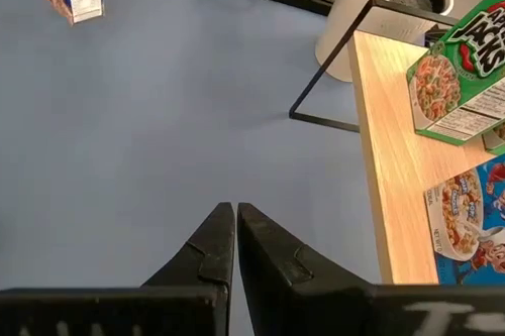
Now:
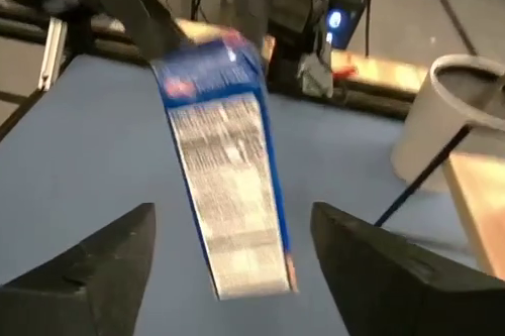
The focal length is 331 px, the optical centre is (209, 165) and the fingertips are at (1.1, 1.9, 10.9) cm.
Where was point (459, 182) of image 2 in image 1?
[357, 54]
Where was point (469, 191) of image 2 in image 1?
[364, 62]
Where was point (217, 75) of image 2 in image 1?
out of view
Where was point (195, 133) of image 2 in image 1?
out of view
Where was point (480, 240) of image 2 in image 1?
[364, 106]
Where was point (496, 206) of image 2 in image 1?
[382, 74]
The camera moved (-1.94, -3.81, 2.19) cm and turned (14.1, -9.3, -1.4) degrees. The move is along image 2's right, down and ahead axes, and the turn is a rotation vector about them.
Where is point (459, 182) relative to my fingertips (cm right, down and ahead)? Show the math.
In image 1: (357, 54)
Lens distortion: small
Corrected for the turn = (357, 54) rotated by (-14.1, 9.3, 1.4) degrees = (419, 138)
Shift in y = 138 - 182 = -44 px
Pixels from centre = 138 - 165 = -27 px
Depth = (focal length · move down - pixels from centre · move ahead) / shift = (331 · (-3.81) - (-27) · 2.19) / (-44) = (-1261.11 - (-59.13)) / (-44) = -1201.98 / (-44) = 27.3 cm
Right of the camera ≈ 20.9 cm
Down from the camera ≈ 1.4 cm
Offset = (right, down, depth) - fingertips = (20.9, 1.4, 27.3) - (1.1, 1.9, 10.9) = (19.8, -0.5, 16.4) cm
Between the fingers? no
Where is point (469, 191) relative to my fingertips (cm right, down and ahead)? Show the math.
In image 1: (364, 62)
Lens distortion: small
Corrected for the turn = (364, 62) rotated by (-14.1, 9.3, 1.4) degrees = (428, 146)
Shift in y = 146 - 191 = -45 px
Pixels from centre = 146 - 165 = -19 px
Depth = (focal length · move down - pixels from centre · move ahead) / shift = (331 · (-3.81) - (-19) · 2.19) / (-45) = (-1261.11 - (-41.61)) / (-45) = -1219.5 / (-45) = 27.1 cm
Right of the camera ≈ 21.6 cm
Down from the camera ≈ 2.1 cm
Offset = (right, down, depth) - fingertips = (21.6, 2.1, 27.1) - (1.1, 1.9, 10.9) = (20.5, 0.2, 16.2) cm
Between the fingers? no
